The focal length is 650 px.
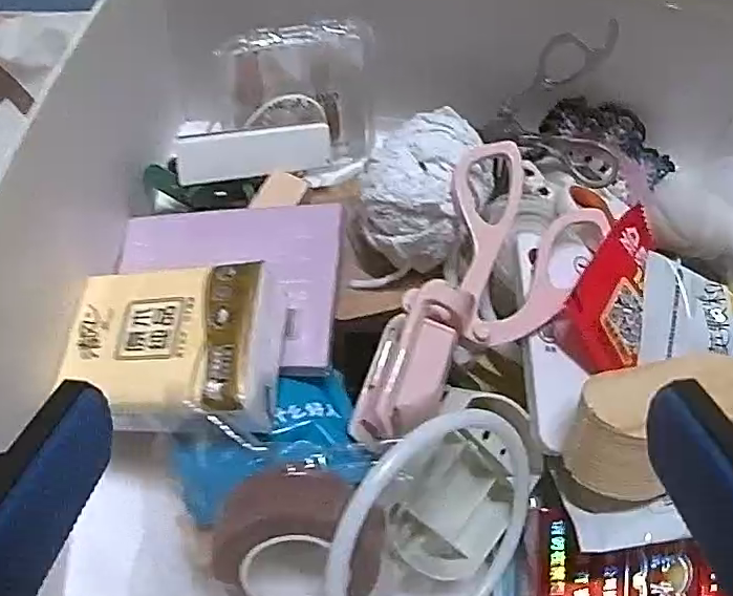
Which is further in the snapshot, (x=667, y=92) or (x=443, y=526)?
(x=667, y=92)

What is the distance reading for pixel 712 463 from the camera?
86mm

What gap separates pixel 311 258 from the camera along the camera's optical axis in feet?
0.751

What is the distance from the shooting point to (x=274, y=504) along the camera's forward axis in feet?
0.525

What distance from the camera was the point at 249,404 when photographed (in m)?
0.182

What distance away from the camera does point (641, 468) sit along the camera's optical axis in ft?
0.565

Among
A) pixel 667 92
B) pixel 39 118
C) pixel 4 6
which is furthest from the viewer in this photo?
pixel 4 6

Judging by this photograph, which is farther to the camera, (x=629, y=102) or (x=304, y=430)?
(x=629, y=102)

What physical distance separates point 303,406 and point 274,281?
0.042 m

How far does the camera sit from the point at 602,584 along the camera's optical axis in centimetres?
18.6

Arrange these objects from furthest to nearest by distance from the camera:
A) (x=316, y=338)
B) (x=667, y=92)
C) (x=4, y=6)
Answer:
(x=4, y=6), (x=667, y=92), (x=316, y=338)

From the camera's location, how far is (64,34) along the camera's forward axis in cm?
30.5

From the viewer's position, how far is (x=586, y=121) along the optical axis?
297 mm

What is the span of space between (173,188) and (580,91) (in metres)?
0.196

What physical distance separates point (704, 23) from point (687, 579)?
239 millimetres

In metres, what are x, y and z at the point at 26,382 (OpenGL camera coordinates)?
(-0.103, -0.029, -0.178)

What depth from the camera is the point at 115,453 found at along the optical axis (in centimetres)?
22.5

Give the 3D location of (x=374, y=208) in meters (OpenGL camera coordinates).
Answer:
(0.003, 0.032, -0.227)

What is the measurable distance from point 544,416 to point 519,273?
0.053 meters

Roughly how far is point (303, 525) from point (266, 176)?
0.497ft

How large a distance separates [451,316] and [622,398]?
5.9 cm

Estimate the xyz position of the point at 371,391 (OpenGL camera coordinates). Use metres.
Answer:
(0.001, -0.028, -0.187)

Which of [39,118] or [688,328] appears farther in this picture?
[688,328]
